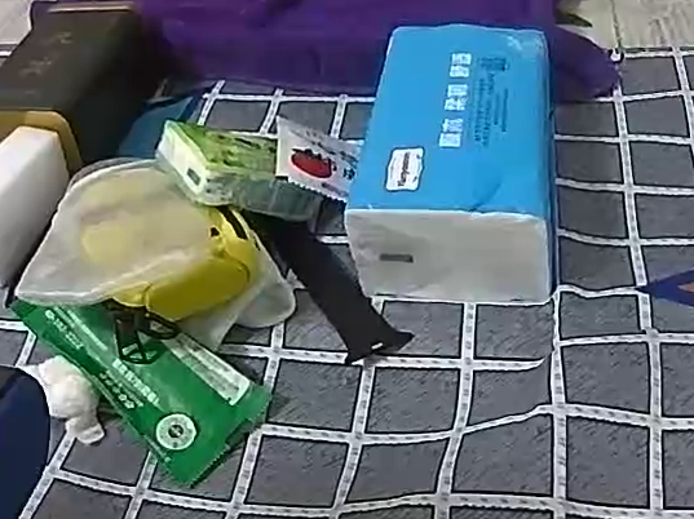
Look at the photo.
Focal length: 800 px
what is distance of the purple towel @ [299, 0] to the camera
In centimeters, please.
59.5 cm
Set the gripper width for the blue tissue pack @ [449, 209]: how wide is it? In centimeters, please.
8.7 cm
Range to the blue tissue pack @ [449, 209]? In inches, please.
13.2 in
